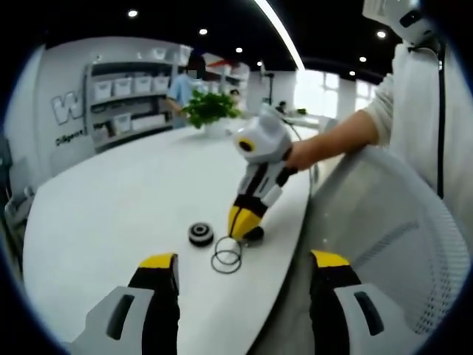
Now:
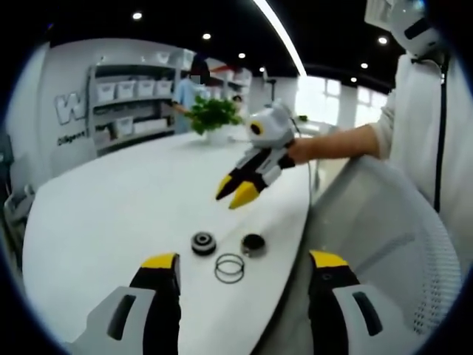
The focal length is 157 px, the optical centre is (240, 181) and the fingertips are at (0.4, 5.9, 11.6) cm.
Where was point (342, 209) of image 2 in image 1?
[342, 199]
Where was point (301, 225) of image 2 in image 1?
[301, 216]
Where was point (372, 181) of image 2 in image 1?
[373, 171]
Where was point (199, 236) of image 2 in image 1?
[196, 227]
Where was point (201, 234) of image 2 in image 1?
[198, 225]
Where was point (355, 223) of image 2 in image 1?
[356, 213]
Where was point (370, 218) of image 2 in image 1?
[371, 208]
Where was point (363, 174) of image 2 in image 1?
[364, 165]
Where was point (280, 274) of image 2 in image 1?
[279, 265]
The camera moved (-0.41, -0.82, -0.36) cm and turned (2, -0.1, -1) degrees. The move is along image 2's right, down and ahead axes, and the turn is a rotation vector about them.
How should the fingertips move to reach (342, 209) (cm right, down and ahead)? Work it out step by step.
Match in image 1: (342, 199)
Lens distortion: too large to triangulate
Estimated depth ≈ 25.7 cm
Right of the camera ≈ 20.0 cm
Down from the camera ≈ 5.5 cm
Offset = (right, down, depth) - fingertips = (20.0, 5.5, 25.7) - (0.4, 5.9, 11.6) = (19.6, -0.4, 14.1) cm
Between the fingers? no
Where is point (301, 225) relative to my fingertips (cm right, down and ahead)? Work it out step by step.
Match in image 1: (301, 216)
Lens distortion: small
Corrected for the turn = (301, 216) rotated by (-2, 0.1, 1) degrees = (301, 223)
Parallax in y = 223 - 225 = -2 px, too small to triangulate
Estimated depth ≈ 31.3 cm
Right of the camera ≈ 13.4 cm
Down from the camera ≈ 9.5 cm
Offset = (right, down, depth) - fingertips = (13.4, 9.5, 31.3) - (0.4, 5.9, 11.6) = (13.0, 3.6, 19.7) cm
Between the fingers? no
